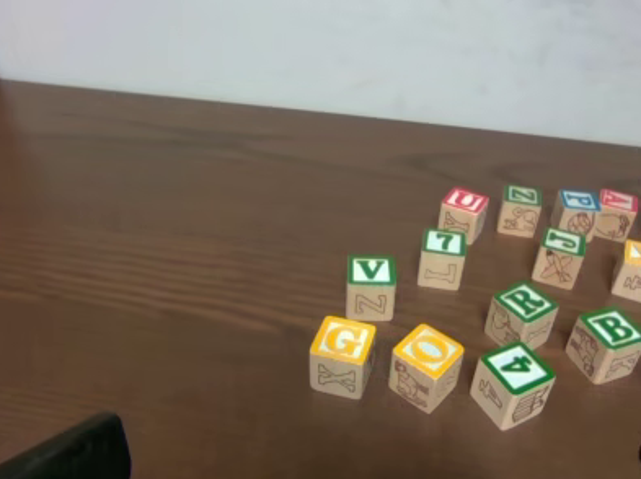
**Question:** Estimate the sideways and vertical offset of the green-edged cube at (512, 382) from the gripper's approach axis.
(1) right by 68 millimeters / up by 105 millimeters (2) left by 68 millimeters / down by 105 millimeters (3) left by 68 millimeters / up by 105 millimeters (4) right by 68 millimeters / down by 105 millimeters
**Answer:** 4

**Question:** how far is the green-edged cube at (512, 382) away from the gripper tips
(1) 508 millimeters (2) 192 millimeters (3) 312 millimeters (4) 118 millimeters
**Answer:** 2

